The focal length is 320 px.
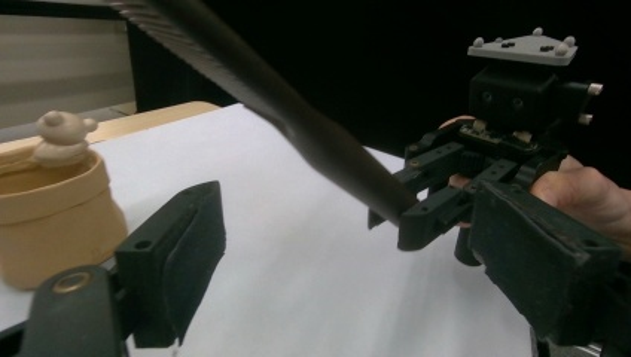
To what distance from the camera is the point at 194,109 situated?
1.987ft

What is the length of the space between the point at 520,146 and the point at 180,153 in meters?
0.367

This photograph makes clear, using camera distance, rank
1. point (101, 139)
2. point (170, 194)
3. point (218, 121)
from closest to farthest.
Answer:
point (170, 194), point (101, 139), point (218, 121)

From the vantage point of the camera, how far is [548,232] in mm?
66

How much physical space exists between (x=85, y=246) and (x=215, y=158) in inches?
8.24

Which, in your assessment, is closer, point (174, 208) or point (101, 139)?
point (174, 208)

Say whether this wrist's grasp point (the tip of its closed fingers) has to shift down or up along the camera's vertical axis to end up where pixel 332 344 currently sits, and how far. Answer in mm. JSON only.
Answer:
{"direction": "down", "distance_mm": 106}

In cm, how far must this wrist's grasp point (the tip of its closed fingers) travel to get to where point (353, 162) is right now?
1.7

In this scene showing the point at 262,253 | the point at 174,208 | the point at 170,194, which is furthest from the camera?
the point at 170,194

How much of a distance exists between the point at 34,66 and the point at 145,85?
398 mm

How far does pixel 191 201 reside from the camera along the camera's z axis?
85mm

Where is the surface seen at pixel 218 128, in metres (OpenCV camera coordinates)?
(-0.151, -0.077, 0.497)

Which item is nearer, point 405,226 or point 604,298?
point 604,298

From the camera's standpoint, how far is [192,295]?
7.9cm

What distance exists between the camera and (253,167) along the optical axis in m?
0.412

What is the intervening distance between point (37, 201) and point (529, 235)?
241 mm

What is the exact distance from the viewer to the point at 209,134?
47.4cm

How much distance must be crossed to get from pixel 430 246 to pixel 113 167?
355 millimetres

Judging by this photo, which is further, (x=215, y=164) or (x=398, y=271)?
(x=215, y=164)

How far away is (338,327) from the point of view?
23.1 cm

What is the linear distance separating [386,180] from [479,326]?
0.626 ft

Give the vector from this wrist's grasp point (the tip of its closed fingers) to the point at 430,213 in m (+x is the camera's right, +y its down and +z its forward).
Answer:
(0.043, 0.009, 0.036)

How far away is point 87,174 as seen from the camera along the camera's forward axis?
0.683ft

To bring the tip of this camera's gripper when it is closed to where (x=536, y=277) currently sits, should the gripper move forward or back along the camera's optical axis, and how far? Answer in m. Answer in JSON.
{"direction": "back", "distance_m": 0.045}

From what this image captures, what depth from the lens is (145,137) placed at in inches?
16.97

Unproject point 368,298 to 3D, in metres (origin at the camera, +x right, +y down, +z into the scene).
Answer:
(0.042, 0.096, 0.259)

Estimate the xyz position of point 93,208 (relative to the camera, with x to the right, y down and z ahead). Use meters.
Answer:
(-0.152, 0.021, 0.218)
